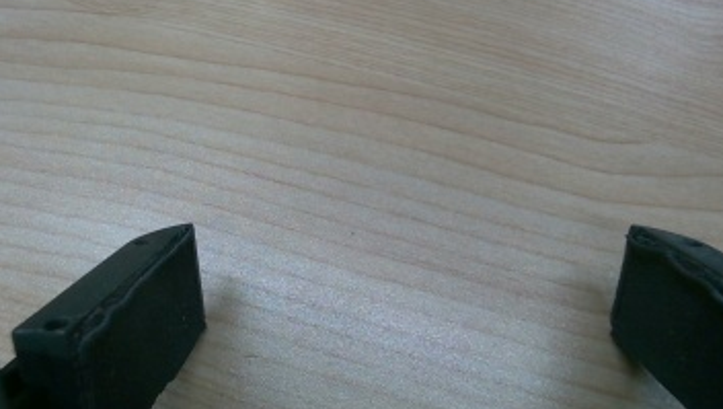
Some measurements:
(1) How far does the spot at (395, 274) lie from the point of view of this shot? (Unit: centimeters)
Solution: It's 10.3 cm away.
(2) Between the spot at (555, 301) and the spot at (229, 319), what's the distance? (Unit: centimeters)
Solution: It's about 7.3 cm.
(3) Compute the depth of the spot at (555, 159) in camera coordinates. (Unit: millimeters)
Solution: Roughly 116 mm from the viewpoint.
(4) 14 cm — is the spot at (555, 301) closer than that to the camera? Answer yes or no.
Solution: yes
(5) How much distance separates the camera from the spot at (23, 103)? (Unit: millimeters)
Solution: 127 mm, roughly.
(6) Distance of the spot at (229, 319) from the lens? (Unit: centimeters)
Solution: The spot at (229, 319) sits about 9.9 cm away.
